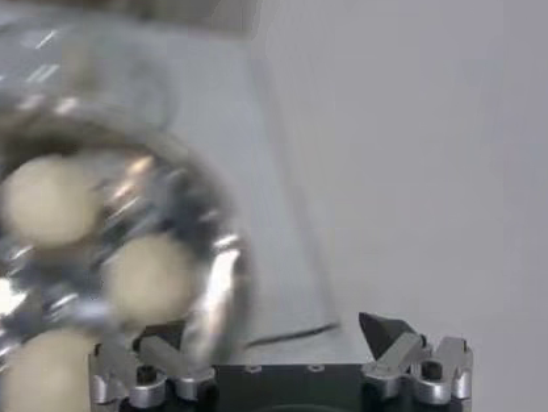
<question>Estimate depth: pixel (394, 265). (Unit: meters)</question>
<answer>0.484 meters</answer>
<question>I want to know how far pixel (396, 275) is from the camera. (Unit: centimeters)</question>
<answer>48.2 centimeters</answer>
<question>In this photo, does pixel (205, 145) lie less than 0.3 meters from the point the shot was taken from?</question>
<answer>no</answer>
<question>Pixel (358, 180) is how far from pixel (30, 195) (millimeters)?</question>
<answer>362 millimeters</answer>
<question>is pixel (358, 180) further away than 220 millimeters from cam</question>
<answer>yes</answer>
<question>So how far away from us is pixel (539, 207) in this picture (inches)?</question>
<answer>13.4 inches</answer>
